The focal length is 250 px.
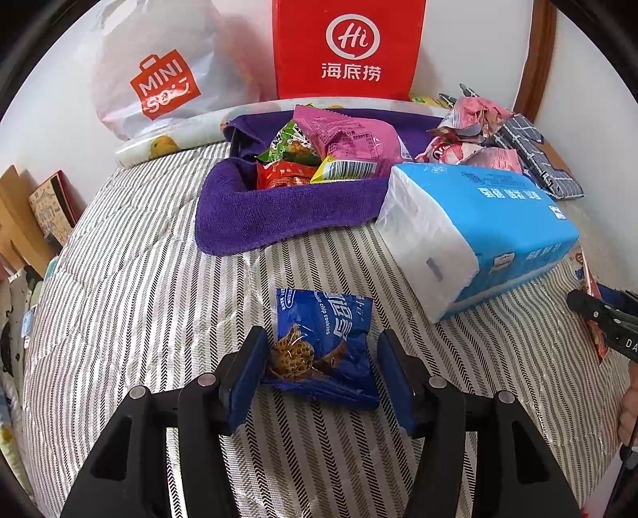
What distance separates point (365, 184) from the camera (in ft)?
0.500

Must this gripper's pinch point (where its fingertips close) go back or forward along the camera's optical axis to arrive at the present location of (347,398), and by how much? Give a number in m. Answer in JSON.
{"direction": "back", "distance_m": 0.032}

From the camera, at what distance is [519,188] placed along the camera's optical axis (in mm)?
130

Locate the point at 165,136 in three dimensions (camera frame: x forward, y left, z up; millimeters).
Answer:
(244, 215, 183)

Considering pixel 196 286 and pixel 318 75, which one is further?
pixel 318 75

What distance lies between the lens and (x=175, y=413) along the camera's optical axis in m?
0.060

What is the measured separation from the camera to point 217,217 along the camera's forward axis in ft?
0.473

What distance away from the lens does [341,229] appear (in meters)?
0.178

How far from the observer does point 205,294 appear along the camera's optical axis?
0.459 feet

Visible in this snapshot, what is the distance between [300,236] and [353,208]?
4.2cm

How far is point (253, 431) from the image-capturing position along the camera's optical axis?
0.091 meters

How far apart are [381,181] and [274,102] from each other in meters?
0.228

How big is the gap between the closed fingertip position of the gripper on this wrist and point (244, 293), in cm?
5.3

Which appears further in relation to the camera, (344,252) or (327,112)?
(327,112)

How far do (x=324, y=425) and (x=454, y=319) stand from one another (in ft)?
0.319

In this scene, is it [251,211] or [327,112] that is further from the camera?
[327,112]

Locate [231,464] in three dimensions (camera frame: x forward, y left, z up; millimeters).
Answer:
(80, 42, -88)

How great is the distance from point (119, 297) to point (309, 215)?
0.152m

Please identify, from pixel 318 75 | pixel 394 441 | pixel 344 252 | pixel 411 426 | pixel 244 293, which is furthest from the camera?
pixel 318 75

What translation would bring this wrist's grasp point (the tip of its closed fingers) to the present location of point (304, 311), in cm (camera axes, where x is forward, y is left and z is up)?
(-1.4, 0.9, 1.5)

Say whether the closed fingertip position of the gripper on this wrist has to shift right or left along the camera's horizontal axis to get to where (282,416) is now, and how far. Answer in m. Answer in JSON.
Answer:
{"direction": "left", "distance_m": 0.018}

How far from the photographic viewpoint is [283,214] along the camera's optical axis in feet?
0.493

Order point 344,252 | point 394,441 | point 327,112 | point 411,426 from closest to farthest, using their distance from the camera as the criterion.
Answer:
1. point 411,426
2. point 394,441
3. point 344,252
4. point 327,112

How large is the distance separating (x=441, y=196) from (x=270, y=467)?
154mm

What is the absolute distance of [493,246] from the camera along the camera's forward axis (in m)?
0.092

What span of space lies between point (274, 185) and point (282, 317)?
3.73 inches

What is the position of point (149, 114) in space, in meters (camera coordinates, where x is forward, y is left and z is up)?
(0.229, 0.250, 0.226)
